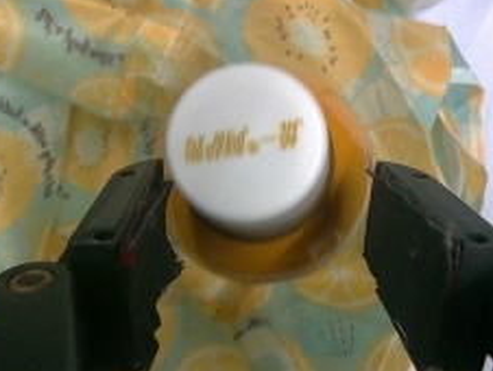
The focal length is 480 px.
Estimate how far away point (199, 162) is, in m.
0.095
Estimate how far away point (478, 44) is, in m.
0.245
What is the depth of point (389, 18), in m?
0.177
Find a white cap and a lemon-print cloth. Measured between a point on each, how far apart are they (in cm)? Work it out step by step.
White cap: pixel (249, 140), depth ≈ 9.4 cm
Lemon-print cloth: pixel (20, 46), depth ≈ 18.0 cm
Difference in the image plane ≈ 9.4 cm
Depth difference = 18.0 − 9.4 = 8.6 cm
Total distance = √(difference in the image plane² + depth difference²) = √(9.4² + 8.6²) = 12.7 cm
